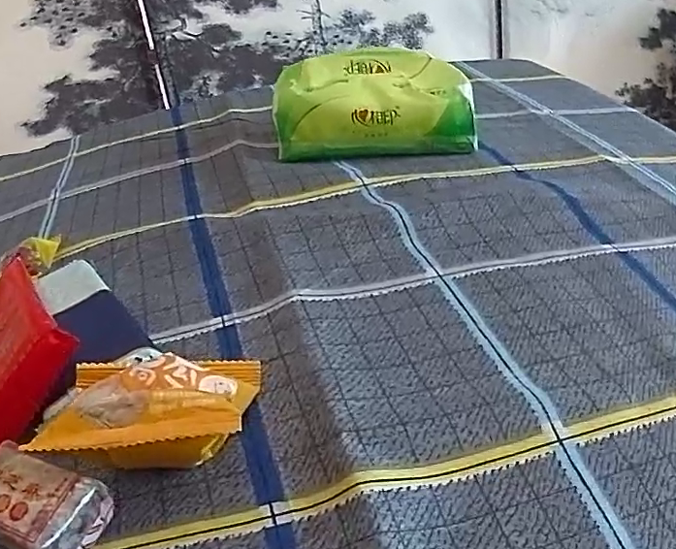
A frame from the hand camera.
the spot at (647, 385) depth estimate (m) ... 0.213
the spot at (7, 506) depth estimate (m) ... 0.157
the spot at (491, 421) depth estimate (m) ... 0.202
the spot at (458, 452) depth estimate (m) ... 0.193
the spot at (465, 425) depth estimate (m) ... 0.202
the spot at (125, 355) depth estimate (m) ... 0.228
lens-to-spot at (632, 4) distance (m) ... 0.863
